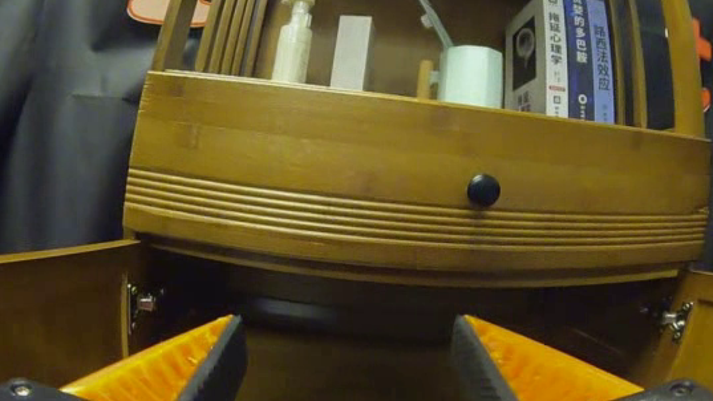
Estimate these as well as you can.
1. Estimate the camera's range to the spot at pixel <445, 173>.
I'd estimate 31.9 centimetres.
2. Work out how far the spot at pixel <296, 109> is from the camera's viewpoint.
Roughly 30.5 centimetres from the viewpoint.
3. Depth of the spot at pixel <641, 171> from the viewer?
I'd say 32.8 centimetres.
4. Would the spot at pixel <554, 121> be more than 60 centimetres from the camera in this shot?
no
